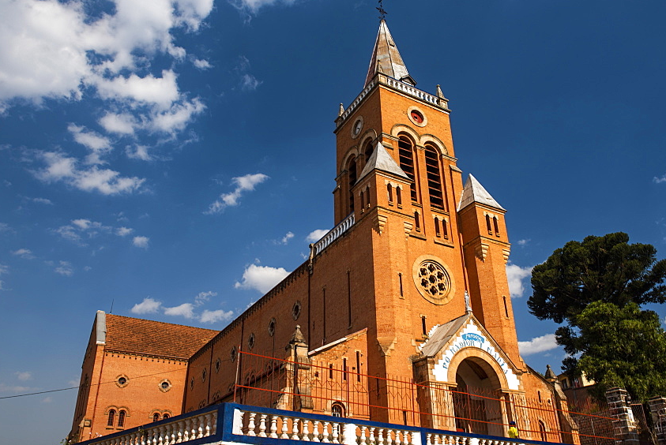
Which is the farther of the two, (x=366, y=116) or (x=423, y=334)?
(x=366, y=116)

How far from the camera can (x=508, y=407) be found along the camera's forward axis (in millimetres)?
21757

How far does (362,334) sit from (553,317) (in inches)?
775

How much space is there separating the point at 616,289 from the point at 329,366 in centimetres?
2162

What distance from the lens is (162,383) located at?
45.9 m

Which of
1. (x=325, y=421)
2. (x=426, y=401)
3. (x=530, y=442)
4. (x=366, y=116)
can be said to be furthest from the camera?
(x=366, y=116)

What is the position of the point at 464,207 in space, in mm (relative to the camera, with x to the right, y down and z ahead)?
(7077, -780, 29034)

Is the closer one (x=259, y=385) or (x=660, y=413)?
(x=660, y=413)

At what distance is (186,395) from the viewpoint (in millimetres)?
46274

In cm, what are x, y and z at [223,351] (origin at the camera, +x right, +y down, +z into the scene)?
(-836, 990, 4085)

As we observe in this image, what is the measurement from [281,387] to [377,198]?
30.7ft

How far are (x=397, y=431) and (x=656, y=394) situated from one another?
59.9 ft

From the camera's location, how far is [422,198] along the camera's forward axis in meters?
28.4

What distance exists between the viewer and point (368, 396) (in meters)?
21.2

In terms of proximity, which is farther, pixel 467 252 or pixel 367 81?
pixel 367 81

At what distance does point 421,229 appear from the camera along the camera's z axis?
27.0 m

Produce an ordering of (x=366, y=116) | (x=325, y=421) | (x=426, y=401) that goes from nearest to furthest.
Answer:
(x=325, y=421), (x=426, y=401), (x=366, y=116)

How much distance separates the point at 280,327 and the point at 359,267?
9.45m

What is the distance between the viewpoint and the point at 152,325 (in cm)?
5090

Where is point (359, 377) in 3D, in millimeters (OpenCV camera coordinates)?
(1082, 6251, 21551)

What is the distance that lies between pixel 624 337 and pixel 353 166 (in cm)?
1710

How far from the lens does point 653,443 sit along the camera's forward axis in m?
22.9

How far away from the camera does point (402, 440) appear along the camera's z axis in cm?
1344
